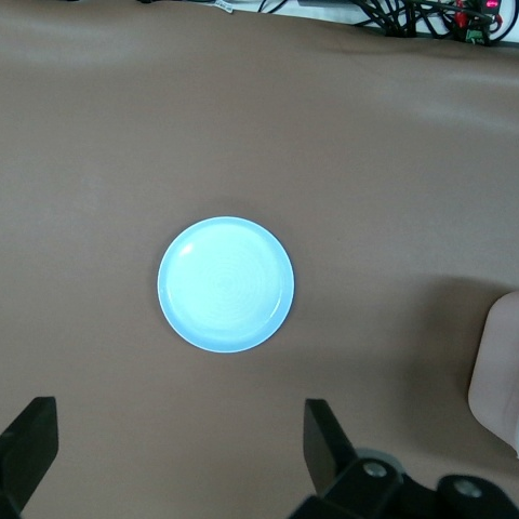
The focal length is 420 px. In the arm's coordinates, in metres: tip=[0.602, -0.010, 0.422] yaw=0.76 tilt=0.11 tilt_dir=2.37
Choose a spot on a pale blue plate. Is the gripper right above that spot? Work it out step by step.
Pale blue plate: pixel (225, 284)
Spot straight below the gripper: (201, 316)
Offset right in the picture ≈ 0.034 m
Offset up in the picture ≈ 0.043 m
Picture right, in the arm's axes = (cos(yaw), sin(yaw)) = (cos(0.76), sin(0.76)) = (0.725, 0.689)
Picture up, in the arm's axes = (-sin(yaw), cos(yaw)) = (-0.689, 0.725)
Move = offset right * picture right + offset up * picture up = 0.034 * (0.725, 0.689) + 0.043 * (-0.689, 0.725) = (-0.005, 0.055) m
Target = tip + move = (0.602, -0.010) + (-0.005, 0.055) = (0.597, 0.045) m
Distance to move = sqrt((-0.005)^2 + 0.055^2) = 0.055 m
Lined up (within 0.02 m)? 0.055 >= 0.02, so no
